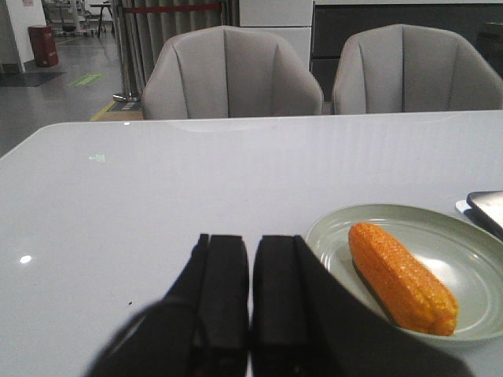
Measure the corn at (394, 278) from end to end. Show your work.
Physical size ≈ 12.0 cm
Endpoints: (349, 233), (450, 334)
Apparent size = sqrt((450 - 349)^2 + (334 - 233)^2) = 143 px
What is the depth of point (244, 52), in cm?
111.1
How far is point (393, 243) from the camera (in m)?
0.350
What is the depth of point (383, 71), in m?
1.151
